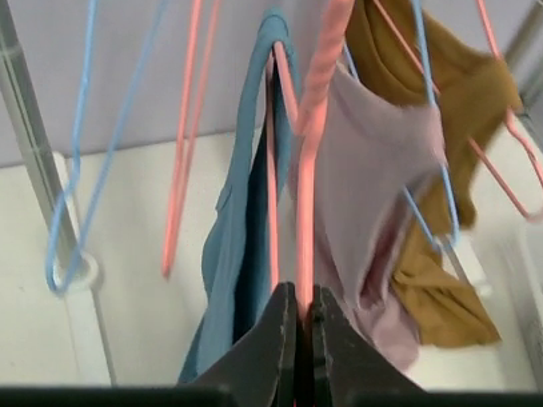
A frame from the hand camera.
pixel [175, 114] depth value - 75.6 centimetres
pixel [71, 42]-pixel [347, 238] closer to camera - Pixel [347, 238]
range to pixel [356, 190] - 47.4 centimetres
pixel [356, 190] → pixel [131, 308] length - 33.0 centimetres
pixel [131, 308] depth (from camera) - 64.1 centimetres
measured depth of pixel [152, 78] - 68.8 centimetres
